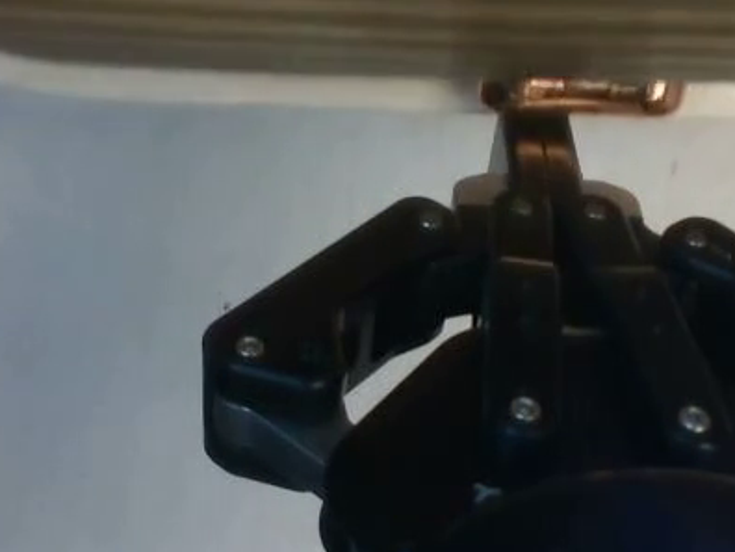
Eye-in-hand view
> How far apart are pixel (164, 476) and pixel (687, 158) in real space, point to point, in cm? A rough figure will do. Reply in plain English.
The Euclidean distance from pixel (164, 476) to pixel (687, 158) measures 24 centimeters.
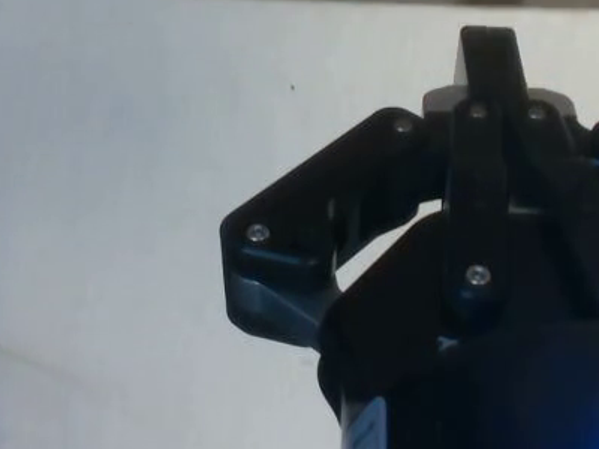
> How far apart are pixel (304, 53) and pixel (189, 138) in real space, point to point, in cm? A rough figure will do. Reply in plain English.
The Euclidean distance from pixel (304, 53) to pixel (189, 138) measures 9 centimeters.
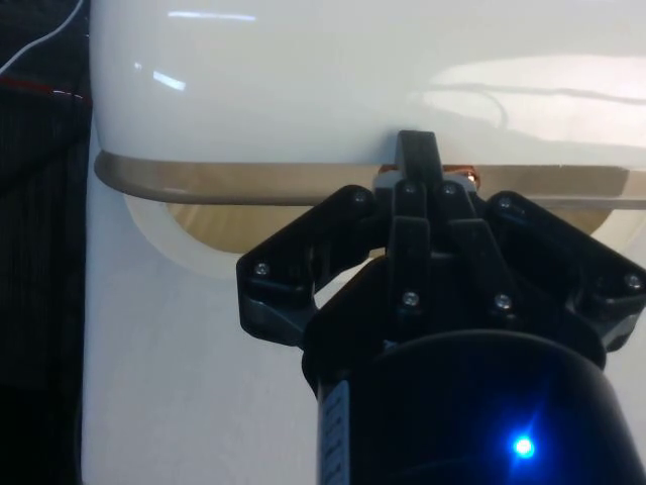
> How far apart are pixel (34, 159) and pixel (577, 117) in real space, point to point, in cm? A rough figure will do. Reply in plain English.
The Euclidean distance from pixel (34, 159) to pixel (577, 117) measures 92 centimeters.
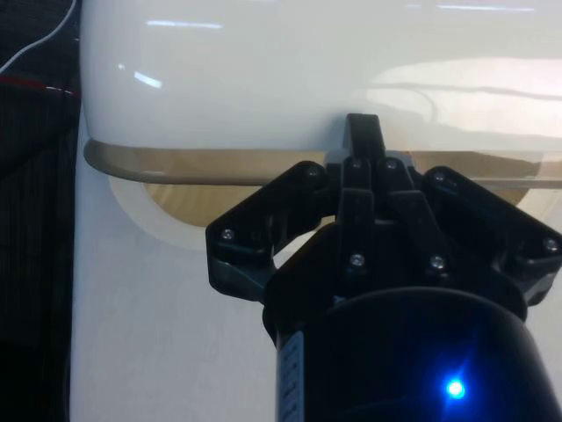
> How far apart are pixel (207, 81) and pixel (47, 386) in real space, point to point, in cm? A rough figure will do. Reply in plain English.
The Euclidean distance from pixel (207, 81) to pixel (47, 386) measures 153 centimeters.
